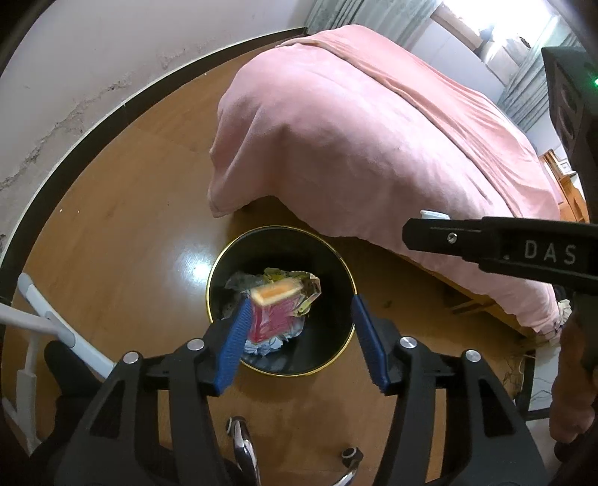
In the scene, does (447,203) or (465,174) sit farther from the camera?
(465,174)

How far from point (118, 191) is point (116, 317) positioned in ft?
1.228

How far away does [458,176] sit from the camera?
344 millimetres

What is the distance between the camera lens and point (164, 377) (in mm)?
61

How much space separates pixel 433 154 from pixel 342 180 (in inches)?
7.34

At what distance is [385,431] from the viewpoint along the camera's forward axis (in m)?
0.507

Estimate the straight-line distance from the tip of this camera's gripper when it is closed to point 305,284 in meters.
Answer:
0.325

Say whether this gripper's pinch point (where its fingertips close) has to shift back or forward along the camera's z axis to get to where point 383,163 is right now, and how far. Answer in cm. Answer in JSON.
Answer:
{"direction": "forward", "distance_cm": 15.4}

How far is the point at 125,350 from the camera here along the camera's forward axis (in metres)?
0.383

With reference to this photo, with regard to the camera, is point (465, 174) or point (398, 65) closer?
point (465, 174)

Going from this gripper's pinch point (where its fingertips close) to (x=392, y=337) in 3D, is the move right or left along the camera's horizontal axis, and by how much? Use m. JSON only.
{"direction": "right", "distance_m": 0.039}

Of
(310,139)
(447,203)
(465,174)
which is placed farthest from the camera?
(465,174)

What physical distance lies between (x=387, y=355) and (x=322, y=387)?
562mm

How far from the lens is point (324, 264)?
431mm

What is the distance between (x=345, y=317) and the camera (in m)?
0.391

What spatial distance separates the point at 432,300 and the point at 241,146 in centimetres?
84.3

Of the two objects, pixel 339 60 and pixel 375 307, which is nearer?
pixel 339 60

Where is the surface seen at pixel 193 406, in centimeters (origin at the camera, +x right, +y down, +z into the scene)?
(-3.0, 4.7, 4.8)

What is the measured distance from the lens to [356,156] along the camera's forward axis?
28.3 cm

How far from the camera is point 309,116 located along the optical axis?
0.859 feet

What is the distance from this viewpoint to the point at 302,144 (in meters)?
0.284

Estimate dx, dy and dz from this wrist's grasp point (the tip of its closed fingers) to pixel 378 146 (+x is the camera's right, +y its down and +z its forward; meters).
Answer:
(0.106, -0.163, 0.145)

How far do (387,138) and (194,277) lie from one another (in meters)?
0.510

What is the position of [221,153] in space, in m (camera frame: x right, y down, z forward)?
(-0.113, -0.131, 0.304)

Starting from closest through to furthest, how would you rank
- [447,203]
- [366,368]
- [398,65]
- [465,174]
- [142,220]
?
[447,203]
[465,174]
[142,220]
[366,368]
[398,65]

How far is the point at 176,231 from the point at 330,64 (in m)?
0.557

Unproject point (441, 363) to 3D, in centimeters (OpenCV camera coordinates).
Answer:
(5.3, 4.5, 6.5)
